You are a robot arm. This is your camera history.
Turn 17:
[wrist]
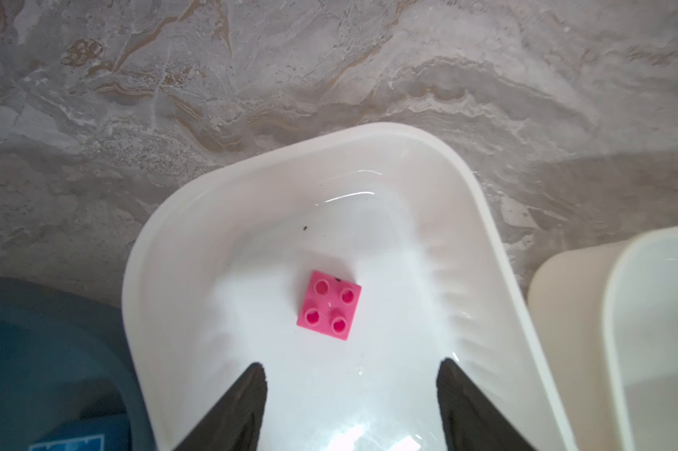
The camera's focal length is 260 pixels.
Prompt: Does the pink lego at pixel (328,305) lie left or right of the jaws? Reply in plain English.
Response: My answer: left.

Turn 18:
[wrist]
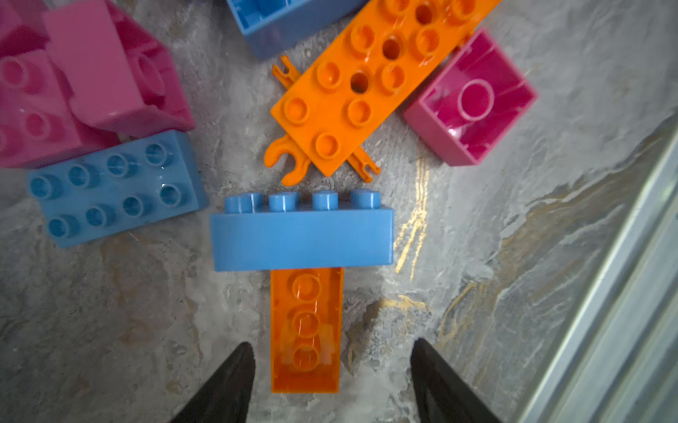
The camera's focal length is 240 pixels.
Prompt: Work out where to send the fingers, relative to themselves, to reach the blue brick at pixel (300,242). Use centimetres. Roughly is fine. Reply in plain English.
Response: 1 centimetre to the left, 4 centimetres up and 1 centimetre forward in the hand's frame.

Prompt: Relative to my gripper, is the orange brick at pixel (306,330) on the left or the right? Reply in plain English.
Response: I'd say left.

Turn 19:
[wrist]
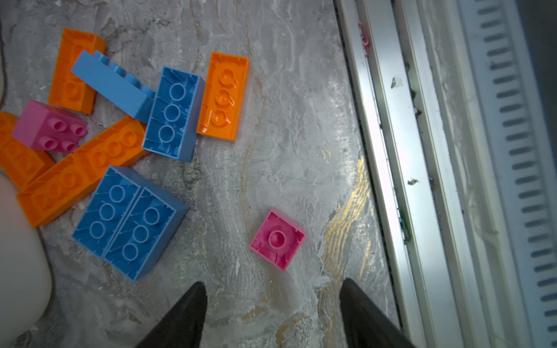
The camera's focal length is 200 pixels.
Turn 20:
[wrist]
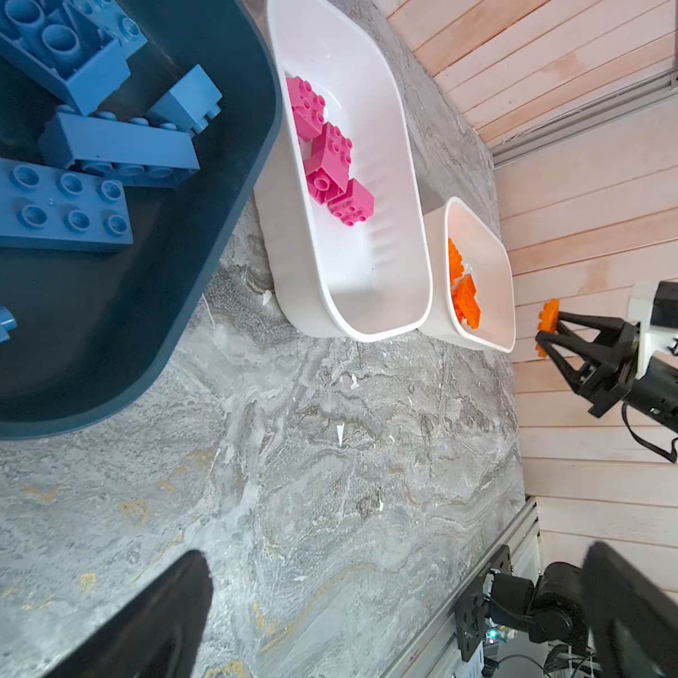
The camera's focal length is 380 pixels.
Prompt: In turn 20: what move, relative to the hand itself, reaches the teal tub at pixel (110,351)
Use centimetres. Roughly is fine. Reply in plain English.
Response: 14 centimetres to the left, 0 centimetres up and 11 centimetres forward in the gripper frame.

